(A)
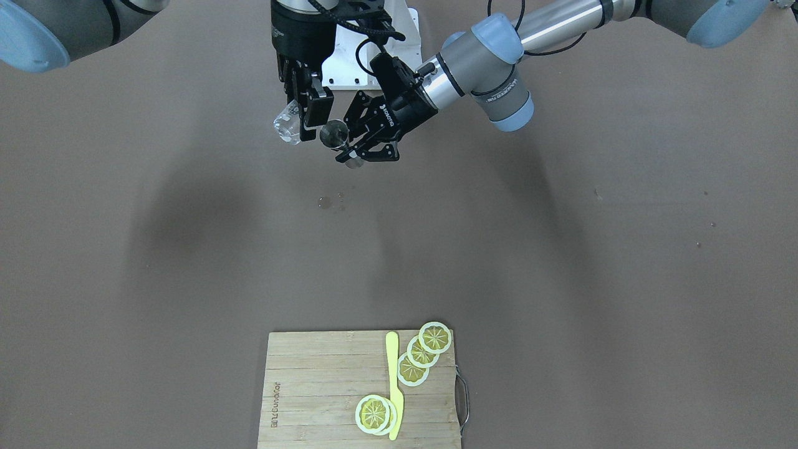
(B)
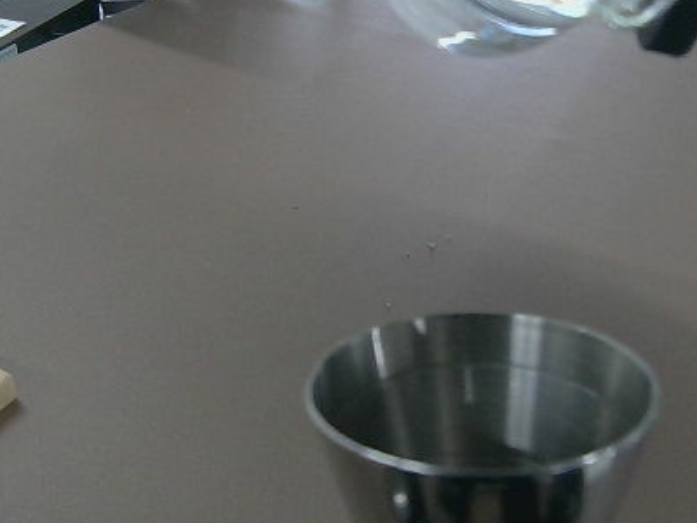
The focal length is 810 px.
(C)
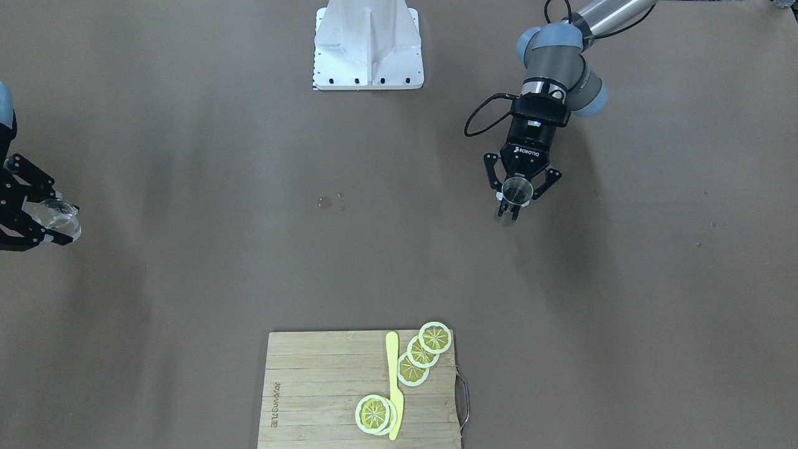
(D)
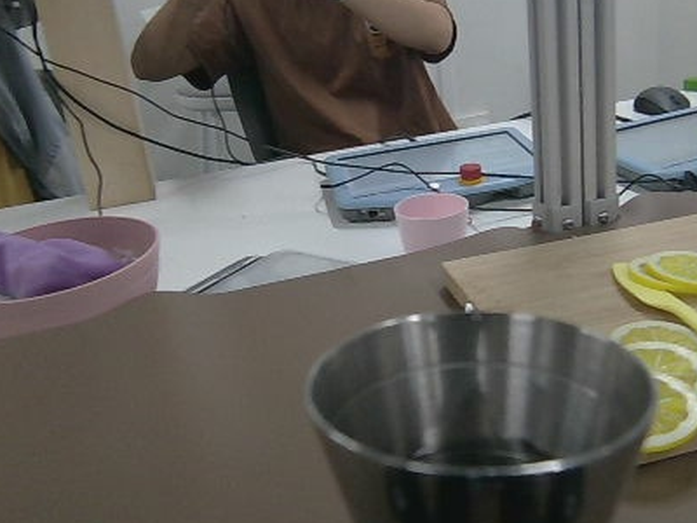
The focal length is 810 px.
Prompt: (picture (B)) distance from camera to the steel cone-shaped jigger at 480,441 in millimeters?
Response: The camera is separated from the steel cone-shaped jigger at 480,441 by 143 millimetres.

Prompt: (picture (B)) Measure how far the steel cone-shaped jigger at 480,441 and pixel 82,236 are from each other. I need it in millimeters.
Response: Taking depth into account, the steel cone-shaped jigger at 480,441 and pixel 82,236 are 456 millimetres apart.

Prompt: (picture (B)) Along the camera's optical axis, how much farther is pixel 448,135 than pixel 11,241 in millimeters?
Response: Pixel 448,135 is farther from the camera than pixel 11,241 by 174 millimetres.

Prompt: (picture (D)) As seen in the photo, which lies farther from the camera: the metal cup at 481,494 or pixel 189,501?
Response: Ranking the metal cup at 481,494 and pixel 189,501 by depth, the farther comes out as pixel 189,501.

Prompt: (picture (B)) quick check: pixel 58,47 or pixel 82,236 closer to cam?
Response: Looking at pixel 58,47 and pixel 82,236, the camera sits closer to pixel 82,236.

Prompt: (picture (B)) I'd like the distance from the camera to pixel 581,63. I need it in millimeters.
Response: Pixel 581,63 lies at roughly 878 millimetres from the camera.

